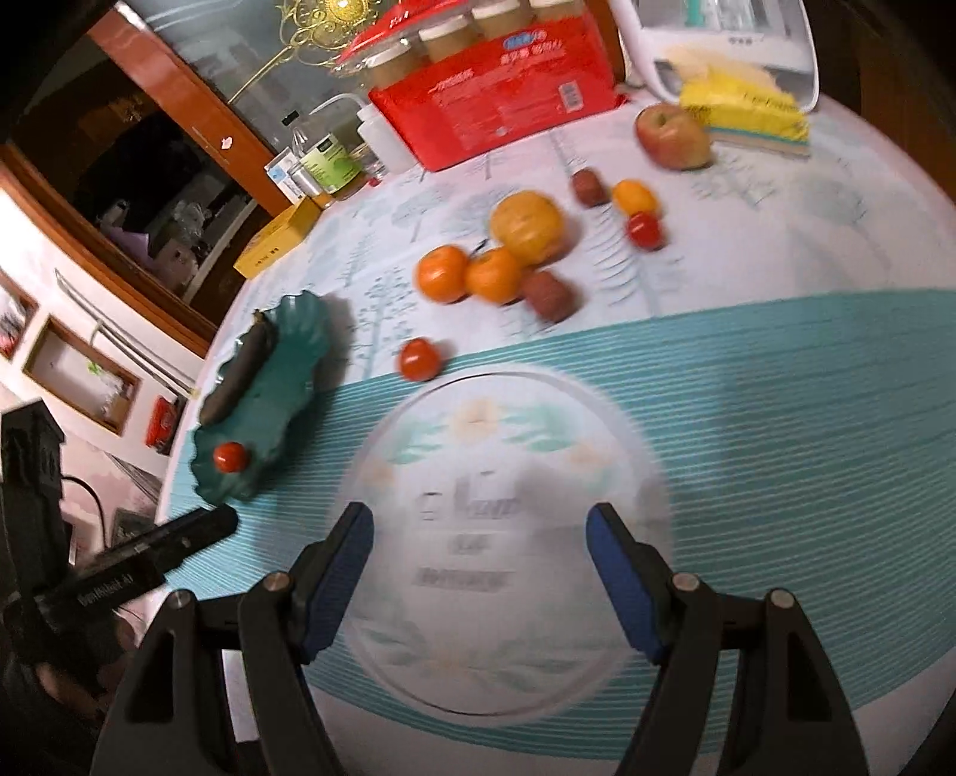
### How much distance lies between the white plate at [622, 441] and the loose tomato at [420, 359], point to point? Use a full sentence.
The white plate at [622, 441] and the loose tomato at [420, 359] sit about 5.1 inches from each other.

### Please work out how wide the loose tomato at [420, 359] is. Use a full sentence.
The estimated width of the loose tomato at [420, 359] is 1.2 inches.

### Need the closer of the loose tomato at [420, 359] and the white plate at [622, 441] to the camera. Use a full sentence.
Of the loose tomato at [420, 359] and the white plate at [622, 441], the lower depth value goes to the white plate.

